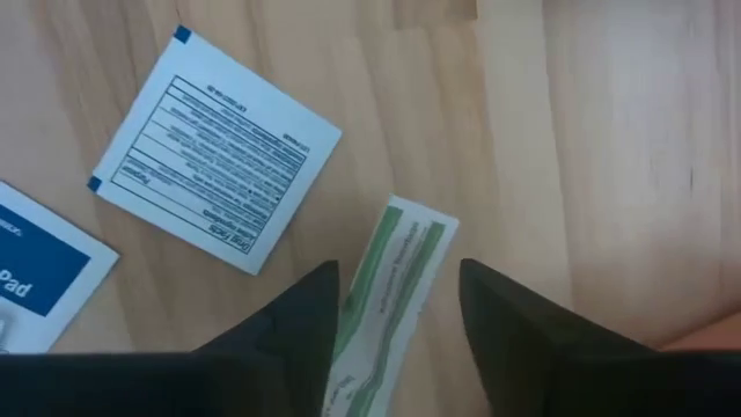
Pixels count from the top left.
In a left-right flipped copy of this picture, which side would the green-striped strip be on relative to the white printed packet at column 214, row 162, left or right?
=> left
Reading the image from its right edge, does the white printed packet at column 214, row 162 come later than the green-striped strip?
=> yes
